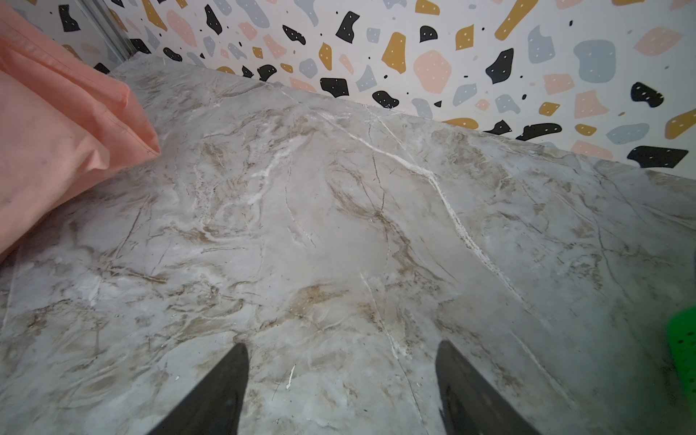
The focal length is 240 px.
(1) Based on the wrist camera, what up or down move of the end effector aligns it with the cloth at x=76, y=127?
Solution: 5.0cm up
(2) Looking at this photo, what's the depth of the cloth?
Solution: 25.3cm
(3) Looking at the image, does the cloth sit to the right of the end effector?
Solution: no
